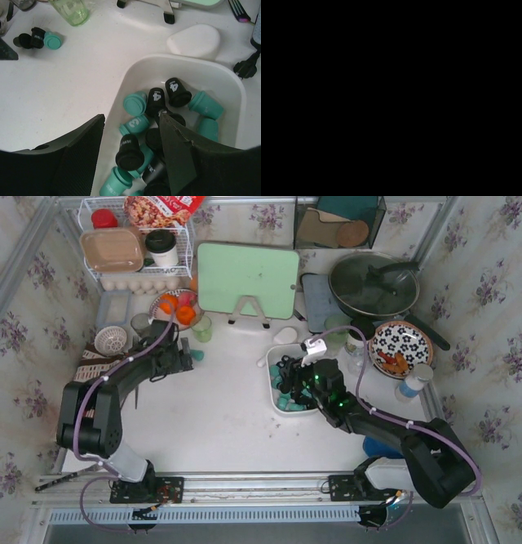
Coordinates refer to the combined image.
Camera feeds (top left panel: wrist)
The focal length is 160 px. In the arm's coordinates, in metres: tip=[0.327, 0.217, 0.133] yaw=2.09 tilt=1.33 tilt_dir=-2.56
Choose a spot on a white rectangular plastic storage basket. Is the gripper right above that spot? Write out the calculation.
White rectangular plastic storage basket: at (183, 59)
Spot straight below the gripper: (143, 139)
Gap right in the picture ≈ 0.068 m
Gap up in the picture ≈ 0.099 m
Picture right, in the arm's axes = (cos(yaw), sin(yaw)) = (cos(2.09), sin(2.09)) = (-0.496, 0.868)
Picture up, in the arm's axes = (-sin(yaw), cos(yaw)) = (-0.868, -0.496)
Move = gap right · picture right + gap up · picture up = 0.068 · (-0.496, 0.868) + 0.099 · (-0.868, -0.496) = (-0.120, 0.010) m
New position = tip + move = (0.327, 0.217) + (-0.120, 0.010) = (0.207, 0.227) m
Distance to move = √((-0.120)² + 0.010²) = 0.120 m
Lined up (within 0.02 m)? 0.120 ≥ 0.02, so no
